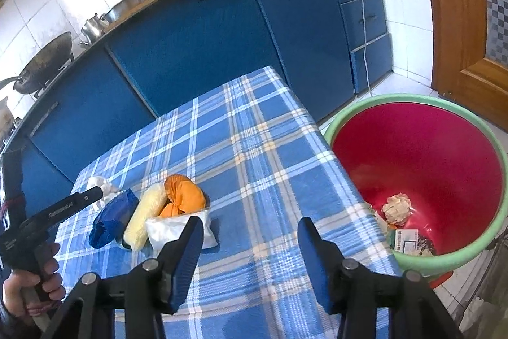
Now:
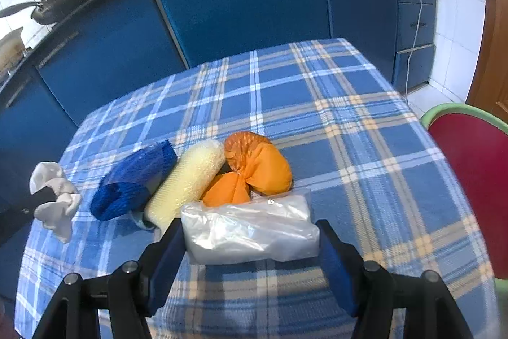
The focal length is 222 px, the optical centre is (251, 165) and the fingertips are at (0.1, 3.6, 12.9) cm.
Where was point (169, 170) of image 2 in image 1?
[134, 208]
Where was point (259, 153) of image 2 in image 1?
[180, 188]
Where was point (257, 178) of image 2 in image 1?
[183, 205]
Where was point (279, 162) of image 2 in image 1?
[194, 192]
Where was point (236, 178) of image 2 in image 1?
[172, 207]
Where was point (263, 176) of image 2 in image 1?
[184, 203]
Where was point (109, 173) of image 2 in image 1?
[97, 216]
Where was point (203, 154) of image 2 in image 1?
[151, 194]
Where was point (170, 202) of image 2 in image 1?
[137, 229]
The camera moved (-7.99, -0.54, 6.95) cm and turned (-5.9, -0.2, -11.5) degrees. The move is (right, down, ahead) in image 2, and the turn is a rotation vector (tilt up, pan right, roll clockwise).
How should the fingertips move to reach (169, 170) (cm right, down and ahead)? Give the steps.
Match in image 1: (134, 208)
Lens distortion: too large to triangulate
Estimated depth ≈ 17.0 cm
Right of the camera ≈ -6.6 cm
Down from the camera ≈ 0.4 cm
Offset = (right, down, depth) - fingertips = (-6.6, 0.4, 17.0) - (0.1, 3.6, 12.9) = (-6.7, -3.2, 4.1) cm
Between the fingers? no
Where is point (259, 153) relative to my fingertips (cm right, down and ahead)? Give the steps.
Match in image 1: (180, 188)
Lens distortion: small
With the camera's turn undone = (180, 188) rotated by (5.9, 0.2, 11.5) degrees = (180, 151)
Parallax in x = 180 - 259 = -79 px
Pixels from centre = 180 - 251 = -71 px
Depth = (focal length × move right - pixels from centre × move ahead) / parallax = (222 × (-7.99) - (-71) × 6.95) / (-79) = (-1773.78 - (-493.45)) / (-79) = -1280.33 / (-79) = 16.2 cm
Right of the camera = (x - centre x) × depth / focal length = (259 - 251) × 16.2 / 222 = 0.6 cm
Down from the camera = (y - centre y) × depth / focal length = (153 - 165) × 16.2 / 222 = -0.9 cm
Offset = (right, down, depth) - fingertips = (0.6, -0.9, 16.2) - (0.1, 3.6, 12.9) = (0.5, -4.5, 3.3) cm
Between the fingers? no
